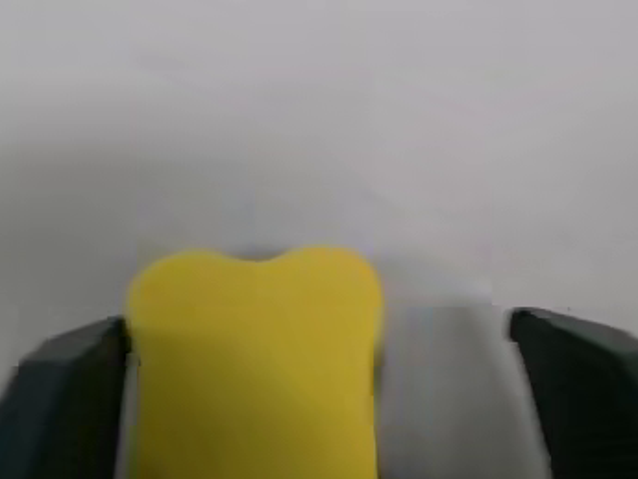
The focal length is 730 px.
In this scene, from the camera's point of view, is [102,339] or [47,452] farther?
[102,339]

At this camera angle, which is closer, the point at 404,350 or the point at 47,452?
the point at 47,452

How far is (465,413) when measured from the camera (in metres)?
0.108

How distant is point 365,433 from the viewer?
0.298 ft

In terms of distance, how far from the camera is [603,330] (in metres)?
0.090

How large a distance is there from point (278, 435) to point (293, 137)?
0.191ft

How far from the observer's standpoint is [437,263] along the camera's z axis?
12.0cm

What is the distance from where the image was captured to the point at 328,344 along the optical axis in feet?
0.321

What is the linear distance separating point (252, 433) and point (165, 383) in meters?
0.013

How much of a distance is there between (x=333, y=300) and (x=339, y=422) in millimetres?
18

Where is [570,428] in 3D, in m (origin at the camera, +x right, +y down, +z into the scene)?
(0.029, 0.022, 0.088)

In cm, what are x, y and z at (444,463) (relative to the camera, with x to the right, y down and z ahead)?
(1.8, 3.2, 10.5)

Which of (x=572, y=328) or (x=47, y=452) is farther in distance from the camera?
(x=572, y=328)

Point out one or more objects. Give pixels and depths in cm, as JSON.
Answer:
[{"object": "eraser", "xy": [252, 463], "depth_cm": 8.8}]

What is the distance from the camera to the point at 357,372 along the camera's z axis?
96 mm

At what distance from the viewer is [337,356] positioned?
3.82 inches

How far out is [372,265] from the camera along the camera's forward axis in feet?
0.393
